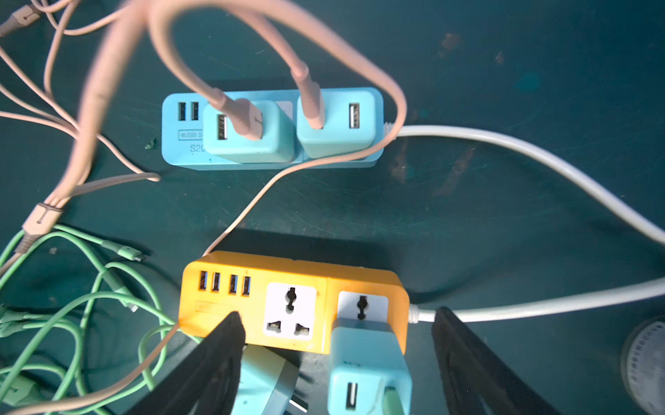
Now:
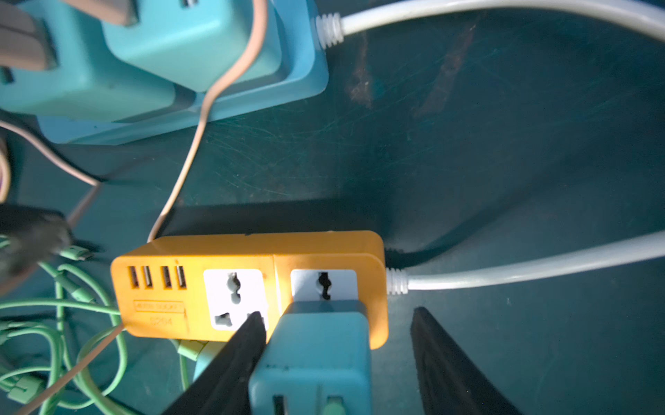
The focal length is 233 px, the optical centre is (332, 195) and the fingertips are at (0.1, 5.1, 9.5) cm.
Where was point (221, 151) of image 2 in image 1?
[287, 192]
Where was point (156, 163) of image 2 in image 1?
[230, 190]
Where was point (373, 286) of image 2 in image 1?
[399, 312]
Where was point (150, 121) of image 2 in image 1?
[254, 164]
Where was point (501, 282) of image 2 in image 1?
[483, 319]
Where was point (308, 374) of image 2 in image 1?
[374, 370]
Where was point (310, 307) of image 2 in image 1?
[351, 324]
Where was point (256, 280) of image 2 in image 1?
[310, 296]
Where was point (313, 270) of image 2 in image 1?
[356, 293]
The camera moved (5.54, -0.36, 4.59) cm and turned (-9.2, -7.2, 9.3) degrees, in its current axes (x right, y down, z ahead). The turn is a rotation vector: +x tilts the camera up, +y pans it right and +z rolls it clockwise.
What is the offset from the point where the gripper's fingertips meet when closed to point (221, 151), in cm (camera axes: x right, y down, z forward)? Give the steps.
In image 1: (287, 192)
Lens distortion: small
Without the rotation = (287, 192) rotated by (9.2, 7.2, -9.3) degrees = (313, 160)
Shift in x = 313 - 221 = 92 px
Pixels from centre = 313 - 332 = -19 px
Depth = (focal length * move right - pixels from centre * move ahead) / shift = (233 * 5.54 - (-19) * 4.59) / 92 = (1290.82 - (-87.21)) / 92 = 1378.03 / 92 = 15.0 cm
Right of the camera ≈ -7.1 cm
Down from the camera ≈ -2.6 cm
Offset = (right, down, depth) - fingertips = (-7.1, -2.6, 15.0) - (0.1, 5.1, 9.5) = (-7.2, -7.7, 5.5) cm
Would closing now pinch that exact spot? no
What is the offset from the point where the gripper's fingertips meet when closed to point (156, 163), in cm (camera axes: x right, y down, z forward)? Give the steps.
In image 1: (230, 190)
Lens distortion: small
Without the rotation = (230, 190) rotated by (9.2, 7.2, -9.3) degrees = (260, 167)
Shift in x = 260 - 156 = 104 px
Pixels from centre = 260 - 332 = -72 px
Depth = (focal length * move right - pixels from centre * move ahead) / shift = (233 * 5.54 - (-72) * 4.59) / 104 = (1290.82 - (-330.48)) / 104 = 1621.3 / 104 = 15.6 cm
Right of the camera = (x - centre x) * depth / focal length = (156 - 332) * 15.6 / 233 = -11.8 cm
Down from the camera = (y - centre y) * depth / focal length = (163 - 195) * 15.6 / 233 = -2.1 cm
Offset = (right, down, depth) - fingertips = (-11.8, -2.1, 15.6) - (0.1, 5.1, 9.5) = (-11.9, -7.2, 6.1) cm
Would closing now pinch that exact spot? no
